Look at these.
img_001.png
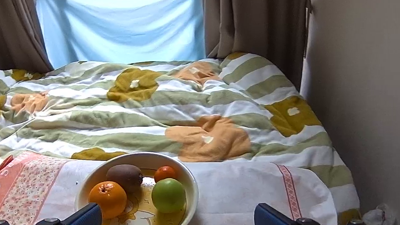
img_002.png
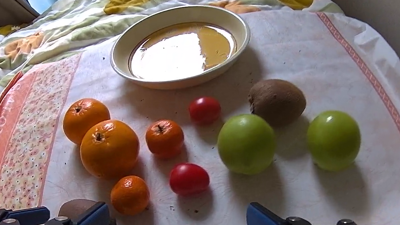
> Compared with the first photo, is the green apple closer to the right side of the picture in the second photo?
yes
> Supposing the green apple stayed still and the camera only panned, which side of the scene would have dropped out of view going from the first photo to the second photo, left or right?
right
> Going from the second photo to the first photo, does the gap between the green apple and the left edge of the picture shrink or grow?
shrink
